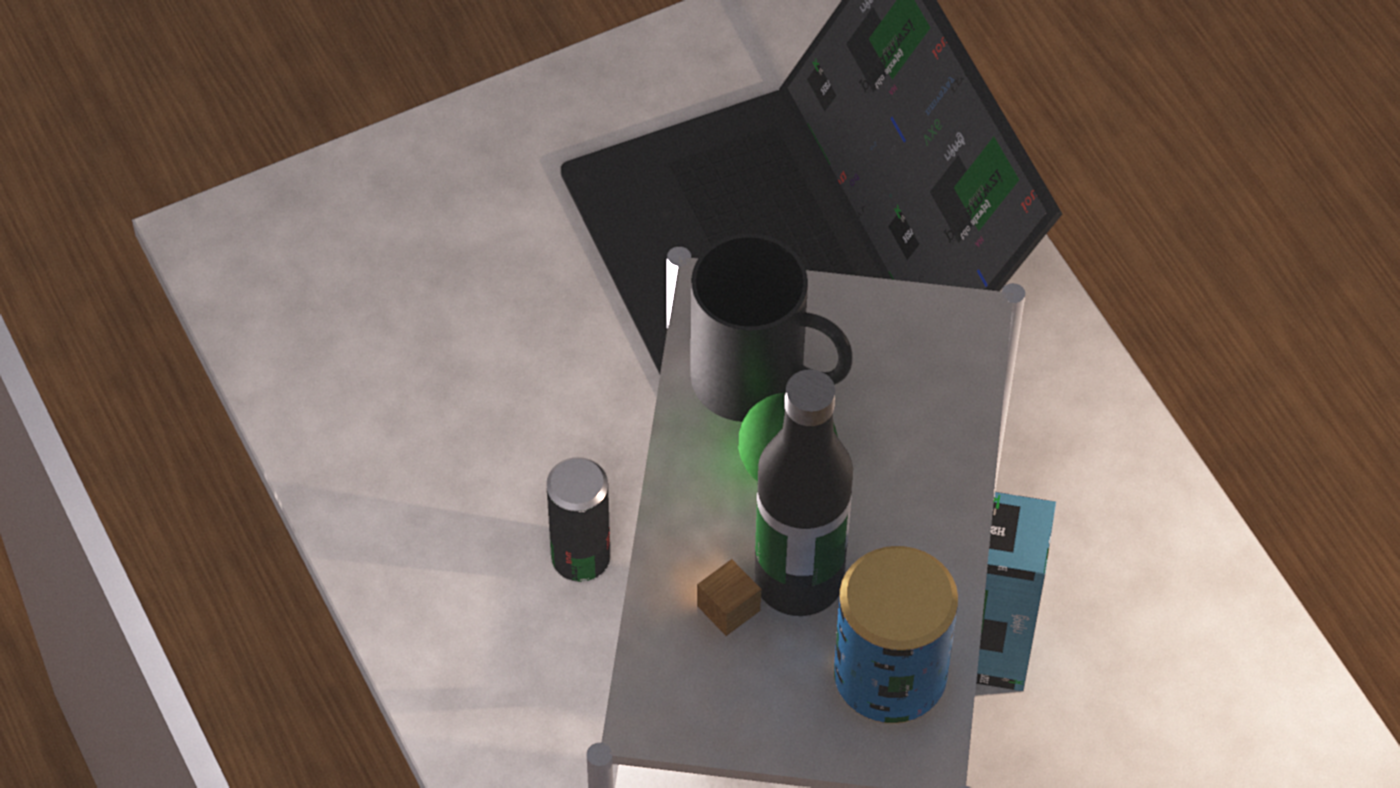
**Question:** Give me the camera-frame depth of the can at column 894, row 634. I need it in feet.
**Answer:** Somewhere near 6.9 feet.

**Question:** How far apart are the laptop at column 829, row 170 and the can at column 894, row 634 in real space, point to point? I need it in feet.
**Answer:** Best guess: 3.9 feet.

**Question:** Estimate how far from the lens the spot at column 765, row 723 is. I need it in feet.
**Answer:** 7.2 feet from the camera.

